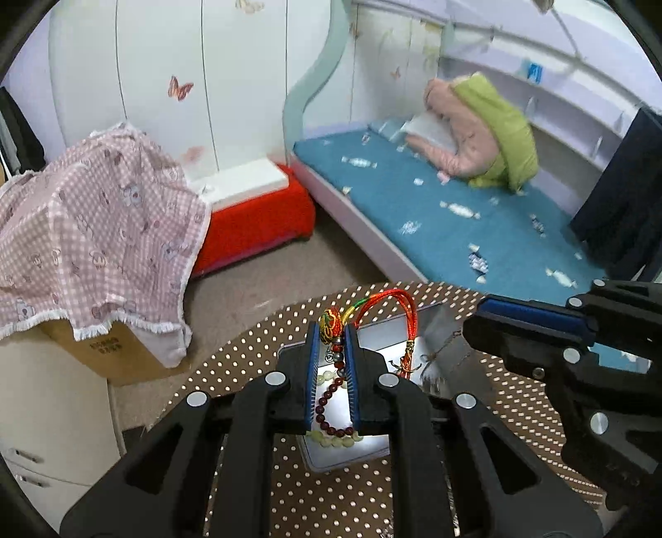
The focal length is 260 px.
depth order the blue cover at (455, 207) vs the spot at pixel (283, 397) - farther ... blue cover at (455, 207)
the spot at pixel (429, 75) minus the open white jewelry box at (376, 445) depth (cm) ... 110.1
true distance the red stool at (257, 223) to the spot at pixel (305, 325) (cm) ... 92.8
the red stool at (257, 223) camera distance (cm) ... 109.2
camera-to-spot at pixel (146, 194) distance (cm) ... 70.6
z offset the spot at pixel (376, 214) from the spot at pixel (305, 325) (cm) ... 59.2
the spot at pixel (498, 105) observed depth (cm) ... 82.8
